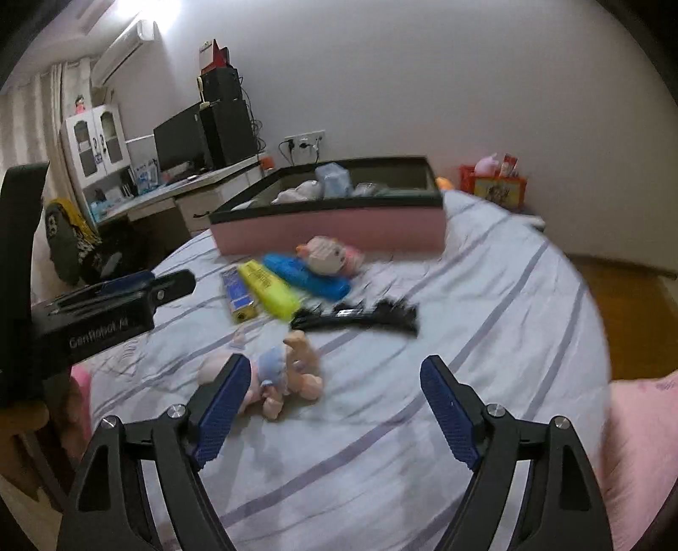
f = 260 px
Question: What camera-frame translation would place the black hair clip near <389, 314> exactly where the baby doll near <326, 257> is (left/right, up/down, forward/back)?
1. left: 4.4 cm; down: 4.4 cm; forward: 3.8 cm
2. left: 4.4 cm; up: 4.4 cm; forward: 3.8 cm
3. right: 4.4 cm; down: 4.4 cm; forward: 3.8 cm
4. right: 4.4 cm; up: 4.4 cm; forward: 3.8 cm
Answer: 2

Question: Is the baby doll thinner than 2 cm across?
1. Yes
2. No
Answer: 2

